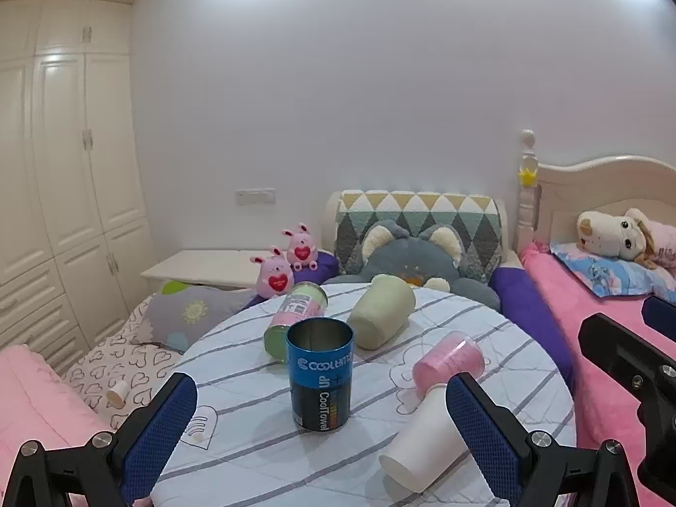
To get the blue metal cup at [321, 375] sliding toward the pink cup at [449, 363], which side of it do I hit, right or left, camera view?
=> Left.
Stitching this image onto the right end of a panorama, would the pink cup at [449, 363] sit nearer the stitch line than the far edge?
=> No.
